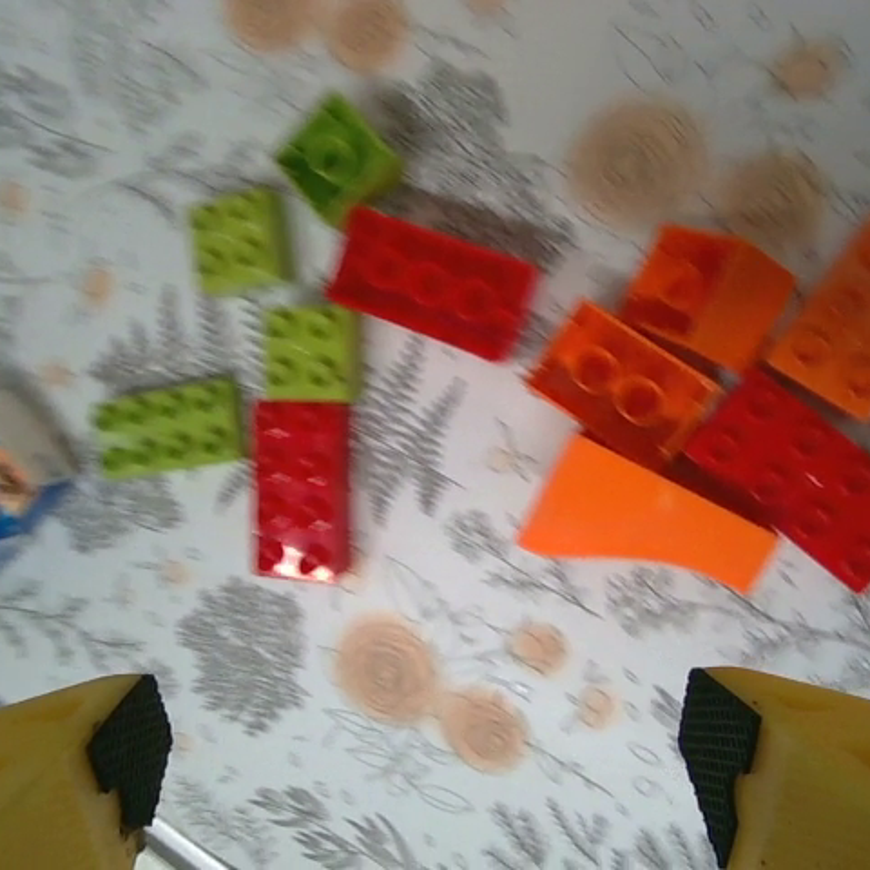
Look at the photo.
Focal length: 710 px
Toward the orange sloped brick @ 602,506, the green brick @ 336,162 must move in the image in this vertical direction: down.
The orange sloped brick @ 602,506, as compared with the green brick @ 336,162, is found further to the right in the image.
